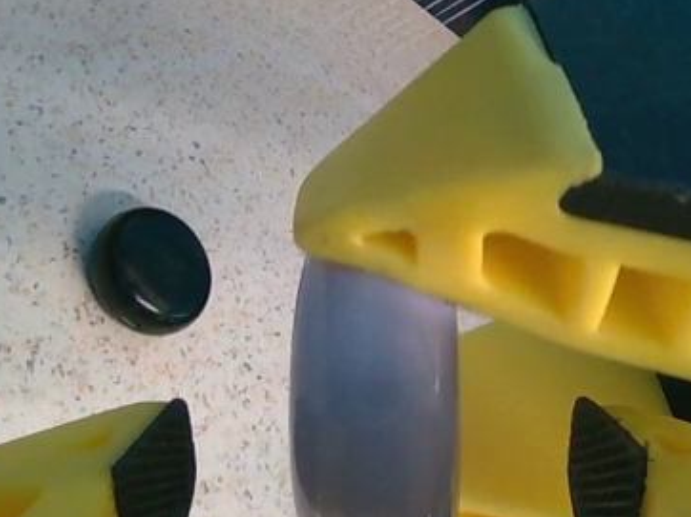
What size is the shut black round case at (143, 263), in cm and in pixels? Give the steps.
True span: about 4.7 cm
Edge pixels: (110, 219), (188, 323)
Span in the image = sqrt((188 - 110)^2 + (323 - 219)^2) = 130 px
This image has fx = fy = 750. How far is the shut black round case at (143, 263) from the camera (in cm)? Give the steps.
Distance from the camera = focal length * true span / span in the image = 750 * 4.7 / 130 = 27.1 cm
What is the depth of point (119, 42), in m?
0.34
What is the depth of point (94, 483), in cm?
7.1
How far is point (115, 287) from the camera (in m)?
0.26
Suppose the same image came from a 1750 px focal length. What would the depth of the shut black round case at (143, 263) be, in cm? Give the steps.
Distance from the camera = focal length * true span / span in the image = 1750 * 4.7 / 130 = 63.3 cm
